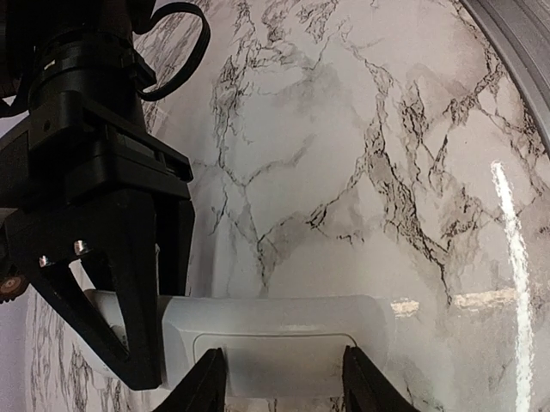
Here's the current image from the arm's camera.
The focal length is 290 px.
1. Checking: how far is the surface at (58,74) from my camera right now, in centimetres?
Depth: 8.5 cm.
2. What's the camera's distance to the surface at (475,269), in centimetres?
That's 10.6 cm.
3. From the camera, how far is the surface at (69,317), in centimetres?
Estimated at 8.8 cm.
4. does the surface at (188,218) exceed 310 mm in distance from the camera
no
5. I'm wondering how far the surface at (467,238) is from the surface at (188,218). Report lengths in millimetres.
About 129 mm apart.
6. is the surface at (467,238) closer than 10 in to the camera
yes
